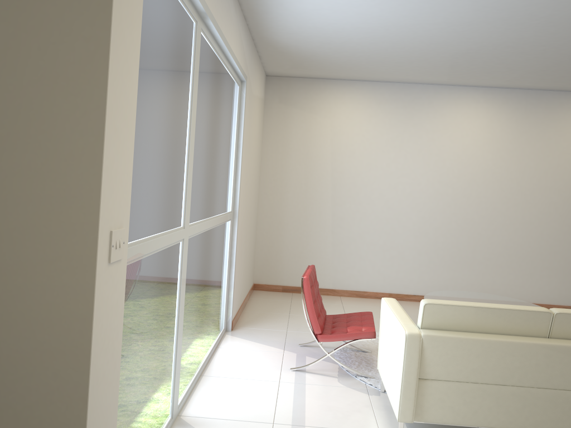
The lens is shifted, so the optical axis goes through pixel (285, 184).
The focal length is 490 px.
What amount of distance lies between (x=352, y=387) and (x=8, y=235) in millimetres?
3153

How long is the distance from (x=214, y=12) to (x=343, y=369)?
3.12 meters

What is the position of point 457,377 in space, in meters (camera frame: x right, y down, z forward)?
(1.05, 1.17, 3.01)

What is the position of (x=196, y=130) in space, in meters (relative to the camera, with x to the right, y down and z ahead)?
(-0.61, -0.37, 3.38)

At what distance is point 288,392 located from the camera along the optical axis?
3.77 meters

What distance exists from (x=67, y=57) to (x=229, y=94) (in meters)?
3.13

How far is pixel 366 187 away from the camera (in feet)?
23.8

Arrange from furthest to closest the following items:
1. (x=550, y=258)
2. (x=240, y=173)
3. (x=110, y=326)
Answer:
(x=550, y=258) → (x=240, y=173) → (x=110, y=326)

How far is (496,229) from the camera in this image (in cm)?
717

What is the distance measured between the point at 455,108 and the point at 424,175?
3.52 ft

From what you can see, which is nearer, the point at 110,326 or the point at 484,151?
the point at 110,326

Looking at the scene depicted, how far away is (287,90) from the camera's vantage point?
24.0 ft

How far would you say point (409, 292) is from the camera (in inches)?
284

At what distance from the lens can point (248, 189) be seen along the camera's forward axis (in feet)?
19.8

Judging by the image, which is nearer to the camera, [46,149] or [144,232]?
[46,149]

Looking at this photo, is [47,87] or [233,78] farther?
[233,78]

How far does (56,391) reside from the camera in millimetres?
1504

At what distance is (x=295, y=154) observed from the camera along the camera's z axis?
7305 mm

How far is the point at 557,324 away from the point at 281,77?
17.2 ft

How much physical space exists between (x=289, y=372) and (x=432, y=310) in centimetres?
166

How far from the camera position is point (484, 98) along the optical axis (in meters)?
7.18

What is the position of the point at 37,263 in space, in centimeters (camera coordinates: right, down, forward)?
(-76, 24, 151)

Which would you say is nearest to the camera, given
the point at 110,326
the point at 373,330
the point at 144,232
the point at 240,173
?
the point at 110,326
